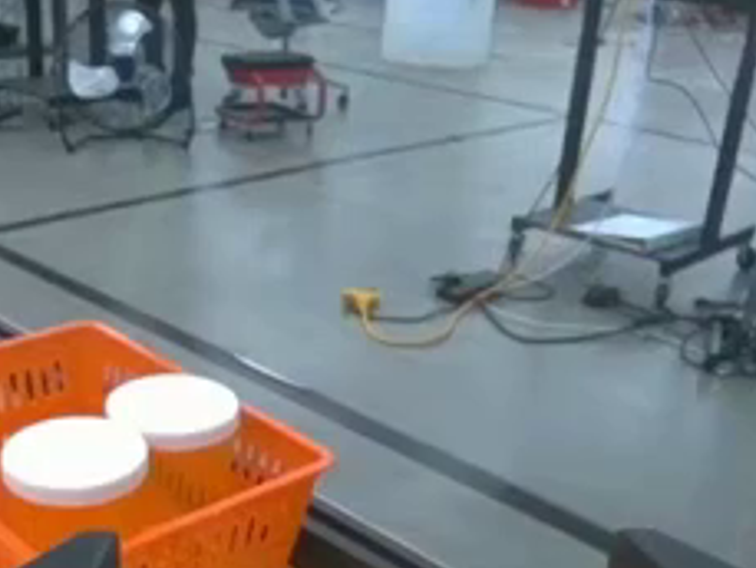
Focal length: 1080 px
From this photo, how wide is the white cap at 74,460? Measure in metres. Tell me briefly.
I'd estimate 0.044 m.
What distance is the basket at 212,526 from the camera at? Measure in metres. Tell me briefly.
0.333 m, roughly.
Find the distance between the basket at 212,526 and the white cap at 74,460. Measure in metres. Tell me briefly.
Estimated: 0.047 m.
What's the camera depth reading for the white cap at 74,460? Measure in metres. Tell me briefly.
Roughly 0.329 m from the viewpoint.
